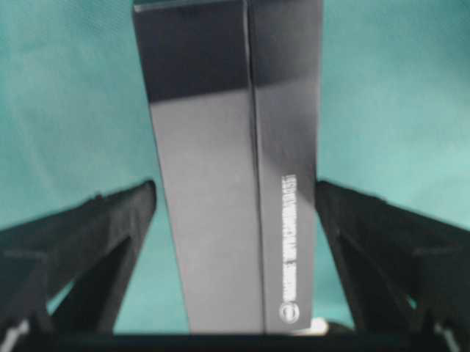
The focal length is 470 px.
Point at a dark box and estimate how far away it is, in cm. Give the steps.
Position in the image: (236, 168)
Edge pixels: (160, 166), (316, 166)
Size in pixels = 316 − 160 = 156 px
Real size ≈ 5.2 cm
Distance from the camera = focal length × real size ÷ size in pixels = 470 × 5.2 ÷ 156 = 15.7 cm
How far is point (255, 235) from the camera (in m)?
0.17
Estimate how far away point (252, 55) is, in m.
0.13
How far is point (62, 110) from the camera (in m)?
0.22
